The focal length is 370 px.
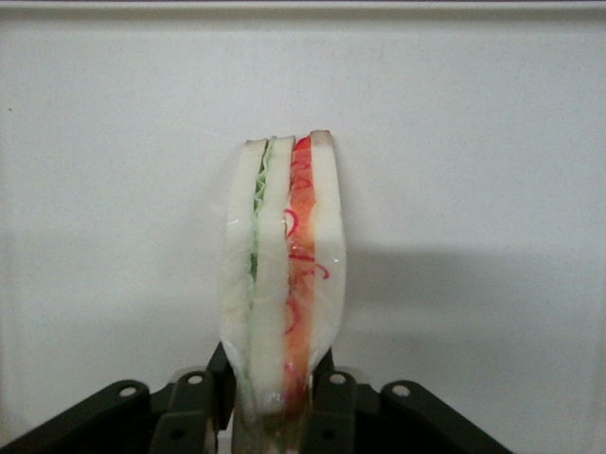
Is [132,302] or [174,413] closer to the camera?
[174,413]

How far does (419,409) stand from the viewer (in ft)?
0.329

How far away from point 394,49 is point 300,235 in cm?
12.1

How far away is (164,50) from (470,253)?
202 mm

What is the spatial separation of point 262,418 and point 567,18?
236 millimetres

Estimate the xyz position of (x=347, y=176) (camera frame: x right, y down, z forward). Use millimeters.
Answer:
(23, -31, 203)

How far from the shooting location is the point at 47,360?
0.226m

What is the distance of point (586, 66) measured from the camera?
19.1 centimetres

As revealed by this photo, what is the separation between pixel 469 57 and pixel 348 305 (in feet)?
0.491

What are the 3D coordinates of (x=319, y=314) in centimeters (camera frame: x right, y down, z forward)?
(0.5, 2.9, 13.1)

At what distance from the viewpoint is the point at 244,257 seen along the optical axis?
0.138 metres

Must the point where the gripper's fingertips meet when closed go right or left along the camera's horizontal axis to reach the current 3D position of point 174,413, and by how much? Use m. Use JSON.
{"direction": "left", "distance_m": 0.022}

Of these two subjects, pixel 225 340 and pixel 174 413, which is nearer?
pixel 174 413

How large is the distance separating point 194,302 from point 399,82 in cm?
16.9

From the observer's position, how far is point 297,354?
0.126 m

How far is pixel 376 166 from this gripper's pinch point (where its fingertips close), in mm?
109

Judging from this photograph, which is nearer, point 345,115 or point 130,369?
point 345,115

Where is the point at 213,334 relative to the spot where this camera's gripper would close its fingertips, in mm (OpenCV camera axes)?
(-43, 9, 55)

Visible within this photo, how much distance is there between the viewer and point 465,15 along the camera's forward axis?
19.0 centimetres

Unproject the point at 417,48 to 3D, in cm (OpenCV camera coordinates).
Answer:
(5.9, -9.7, 19.3)

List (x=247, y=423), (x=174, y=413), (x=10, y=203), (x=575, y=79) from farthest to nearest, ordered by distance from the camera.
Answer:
(x=10, y=203) > (x=575, y=79) > (x=247, y=423) > (x=174, y=413)

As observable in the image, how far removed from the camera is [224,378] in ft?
0.410

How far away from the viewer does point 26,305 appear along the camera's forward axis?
0.221 meters

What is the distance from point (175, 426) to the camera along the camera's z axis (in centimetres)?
8.8

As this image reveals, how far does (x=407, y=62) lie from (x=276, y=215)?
4.57 inches

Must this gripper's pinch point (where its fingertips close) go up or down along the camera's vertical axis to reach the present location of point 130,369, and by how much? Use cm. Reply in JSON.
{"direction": "down", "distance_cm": 3.2}

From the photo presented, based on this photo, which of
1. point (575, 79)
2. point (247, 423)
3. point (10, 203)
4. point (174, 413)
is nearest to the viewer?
point (174, 413)
